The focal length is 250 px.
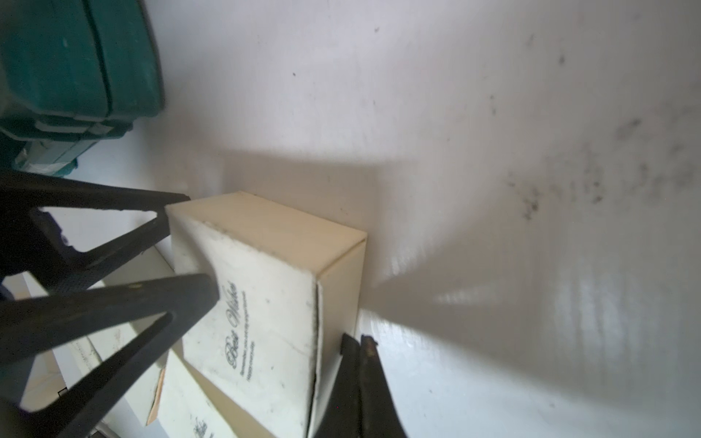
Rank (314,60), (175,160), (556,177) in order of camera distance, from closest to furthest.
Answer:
(556,177) → (314,60) → (175,160)

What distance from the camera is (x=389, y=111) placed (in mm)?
85

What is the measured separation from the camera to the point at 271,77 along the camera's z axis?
0.102 meters

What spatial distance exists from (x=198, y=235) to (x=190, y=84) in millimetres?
79

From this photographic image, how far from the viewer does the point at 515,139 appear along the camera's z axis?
0.072m

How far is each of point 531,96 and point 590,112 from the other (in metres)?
0.014

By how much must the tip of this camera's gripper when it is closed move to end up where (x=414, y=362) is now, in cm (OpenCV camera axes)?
(2.5, 0.7, 0.9)

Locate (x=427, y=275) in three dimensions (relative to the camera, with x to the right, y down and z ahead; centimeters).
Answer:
(2.9, 2.1, 9.3)

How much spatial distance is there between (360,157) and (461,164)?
36 millimetres

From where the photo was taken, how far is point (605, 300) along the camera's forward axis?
7.1cm

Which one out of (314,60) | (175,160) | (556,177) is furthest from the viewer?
(175,160)

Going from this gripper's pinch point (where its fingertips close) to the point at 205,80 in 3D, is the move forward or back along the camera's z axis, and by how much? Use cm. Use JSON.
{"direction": "forward", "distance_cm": 2.5}

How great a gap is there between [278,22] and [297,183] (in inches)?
2.29

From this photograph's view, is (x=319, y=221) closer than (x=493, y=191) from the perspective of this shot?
No

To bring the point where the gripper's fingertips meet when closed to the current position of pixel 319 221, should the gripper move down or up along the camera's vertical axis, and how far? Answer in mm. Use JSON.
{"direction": "up", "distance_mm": 49}

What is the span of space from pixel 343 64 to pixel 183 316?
10.8 centimetres

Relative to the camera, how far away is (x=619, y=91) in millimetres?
61

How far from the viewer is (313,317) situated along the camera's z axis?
77 mm

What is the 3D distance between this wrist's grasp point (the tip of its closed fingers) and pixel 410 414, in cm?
4.4

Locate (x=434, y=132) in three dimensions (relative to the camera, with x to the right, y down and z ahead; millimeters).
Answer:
(27, -26, 81)

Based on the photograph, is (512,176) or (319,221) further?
(319,221)

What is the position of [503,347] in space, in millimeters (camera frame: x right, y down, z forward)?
(53, 43, 87)

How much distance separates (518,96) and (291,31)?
0.270 feet

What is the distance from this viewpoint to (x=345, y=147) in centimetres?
9.5

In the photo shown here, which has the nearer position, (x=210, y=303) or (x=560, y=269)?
(x=560, y=269)

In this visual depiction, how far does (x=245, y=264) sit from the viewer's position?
8.7 cm

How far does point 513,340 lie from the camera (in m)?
0.085
